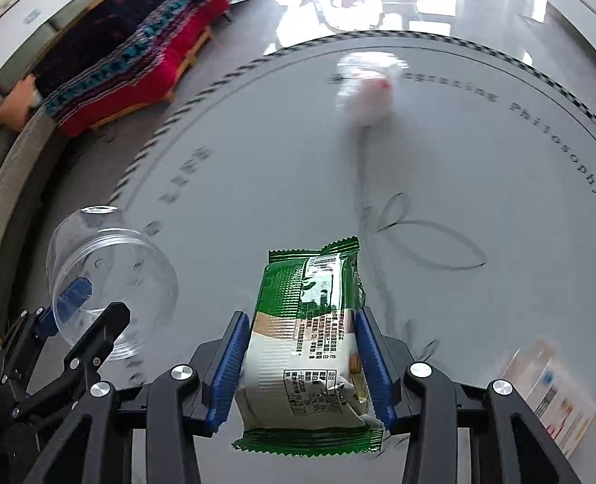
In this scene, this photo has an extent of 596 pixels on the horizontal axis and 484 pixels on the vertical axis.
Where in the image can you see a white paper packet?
[550, 402]

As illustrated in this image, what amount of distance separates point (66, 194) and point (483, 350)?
173.6cm

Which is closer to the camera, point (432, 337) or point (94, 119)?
point (432, 337)

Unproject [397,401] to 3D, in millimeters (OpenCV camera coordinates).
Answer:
(27, 44, 67)

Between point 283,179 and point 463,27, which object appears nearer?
point 283,179

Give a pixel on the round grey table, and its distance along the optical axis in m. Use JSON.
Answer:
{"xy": [510, 211], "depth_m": 0.196}

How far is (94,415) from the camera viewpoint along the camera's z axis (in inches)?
1.96

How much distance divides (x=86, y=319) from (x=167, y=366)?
103 millimetres

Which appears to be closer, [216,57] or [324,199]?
[324,199]

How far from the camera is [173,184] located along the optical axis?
0.304m

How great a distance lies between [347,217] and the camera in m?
0.234

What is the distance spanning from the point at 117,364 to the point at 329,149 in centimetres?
31.3

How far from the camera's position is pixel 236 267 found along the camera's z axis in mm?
244

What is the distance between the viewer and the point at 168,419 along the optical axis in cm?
5.4

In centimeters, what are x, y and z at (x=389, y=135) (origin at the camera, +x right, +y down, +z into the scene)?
(8.8, -10.3, 25.3)

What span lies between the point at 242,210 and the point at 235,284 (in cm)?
7.1

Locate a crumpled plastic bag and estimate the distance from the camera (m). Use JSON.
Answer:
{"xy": [369, 93], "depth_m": 0.228}

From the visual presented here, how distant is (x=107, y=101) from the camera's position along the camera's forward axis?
3.278 ft

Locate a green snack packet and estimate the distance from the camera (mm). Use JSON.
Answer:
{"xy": [311, 337], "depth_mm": 102}

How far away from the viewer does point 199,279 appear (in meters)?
0.249

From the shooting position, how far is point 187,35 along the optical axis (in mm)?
1047
